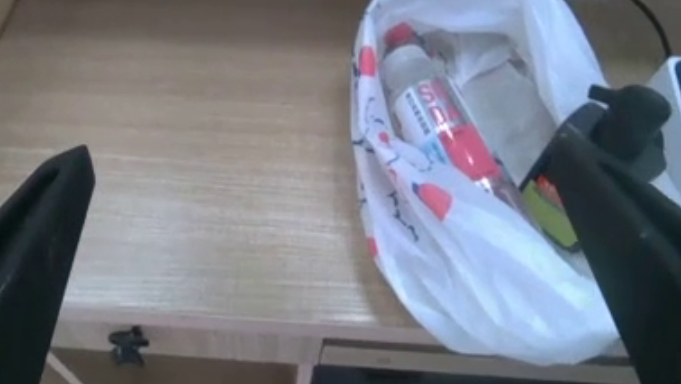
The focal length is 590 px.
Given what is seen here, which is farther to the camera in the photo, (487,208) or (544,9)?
(544,9)

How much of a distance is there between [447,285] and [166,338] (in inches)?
9.00

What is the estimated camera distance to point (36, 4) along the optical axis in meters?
0.554

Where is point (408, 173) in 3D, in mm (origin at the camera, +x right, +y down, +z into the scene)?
(43, -12, 401)

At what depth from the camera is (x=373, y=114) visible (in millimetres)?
446

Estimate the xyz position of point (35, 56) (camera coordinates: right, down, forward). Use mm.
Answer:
(-282, -125, 515)

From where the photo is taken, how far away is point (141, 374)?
936mm

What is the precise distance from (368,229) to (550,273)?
0.124 m

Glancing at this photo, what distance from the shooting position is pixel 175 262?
0.422 metres

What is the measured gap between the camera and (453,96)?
0.472 meters

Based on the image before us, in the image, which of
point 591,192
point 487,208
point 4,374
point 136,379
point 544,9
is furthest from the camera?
point 136,379

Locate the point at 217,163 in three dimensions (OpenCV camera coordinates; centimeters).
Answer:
(-10.1, -2.3, 47.5)

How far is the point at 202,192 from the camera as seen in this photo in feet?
1.501

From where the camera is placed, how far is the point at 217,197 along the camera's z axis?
1.500ft

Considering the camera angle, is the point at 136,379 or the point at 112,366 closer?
the point at 112,366

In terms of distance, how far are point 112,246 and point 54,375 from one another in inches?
14.66

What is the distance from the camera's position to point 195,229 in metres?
0.438

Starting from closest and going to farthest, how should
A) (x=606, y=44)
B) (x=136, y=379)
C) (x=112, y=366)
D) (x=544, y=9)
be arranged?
(x=544, y=9) < (x=606, y=44) < (x=112, y=366) < (x=136, y=379)

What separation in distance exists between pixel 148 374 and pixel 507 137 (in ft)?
2.309

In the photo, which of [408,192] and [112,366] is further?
[112,366]

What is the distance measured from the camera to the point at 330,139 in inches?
19.82

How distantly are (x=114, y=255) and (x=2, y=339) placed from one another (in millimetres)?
356

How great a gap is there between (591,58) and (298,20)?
0.860ft
